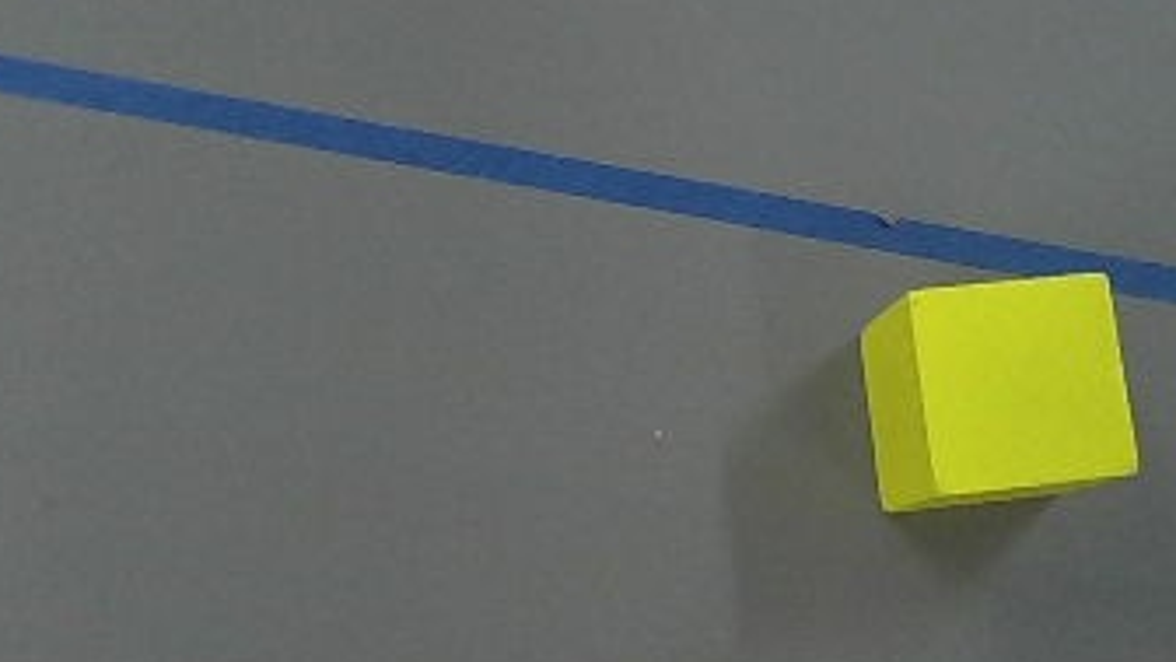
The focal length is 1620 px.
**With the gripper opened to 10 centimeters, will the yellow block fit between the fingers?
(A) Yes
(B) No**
A

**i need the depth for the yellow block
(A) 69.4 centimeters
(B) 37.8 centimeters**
B

